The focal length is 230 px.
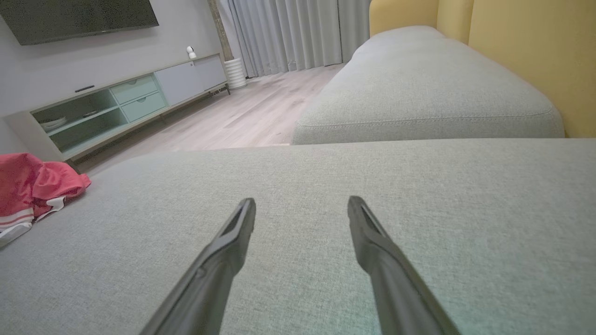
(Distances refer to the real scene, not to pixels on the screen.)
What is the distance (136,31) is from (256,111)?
60.56 inches

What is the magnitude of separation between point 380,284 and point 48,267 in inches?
13.49

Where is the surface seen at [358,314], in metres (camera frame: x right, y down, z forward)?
(0.035, 0.075, 0.133)

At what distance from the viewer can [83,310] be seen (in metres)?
0.179

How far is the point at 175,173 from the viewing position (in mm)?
367

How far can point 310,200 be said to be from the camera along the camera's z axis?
9.00 inches

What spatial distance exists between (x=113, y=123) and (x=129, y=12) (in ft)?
3.656

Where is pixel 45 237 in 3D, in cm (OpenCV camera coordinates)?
(-33.7, 6.8, 29.0)

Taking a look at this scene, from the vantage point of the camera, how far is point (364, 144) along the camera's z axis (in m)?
0.343

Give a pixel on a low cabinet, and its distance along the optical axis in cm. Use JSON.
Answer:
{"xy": [116, 102], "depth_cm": 179.0}

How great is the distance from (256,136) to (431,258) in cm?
147.8

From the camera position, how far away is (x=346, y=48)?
3276 mm

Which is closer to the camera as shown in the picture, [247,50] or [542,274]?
[542,274]

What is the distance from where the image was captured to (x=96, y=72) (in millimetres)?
1926

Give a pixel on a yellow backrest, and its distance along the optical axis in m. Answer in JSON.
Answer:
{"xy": [536, 60], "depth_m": 0.522}

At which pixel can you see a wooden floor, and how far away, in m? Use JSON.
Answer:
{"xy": [241, 117], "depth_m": 1.988}

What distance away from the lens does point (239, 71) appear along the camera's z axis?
3225mm

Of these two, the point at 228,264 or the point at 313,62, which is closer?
the point at 228,264

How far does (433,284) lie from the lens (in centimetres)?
13.8

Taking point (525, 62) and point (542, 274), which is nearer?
point (542, 274)
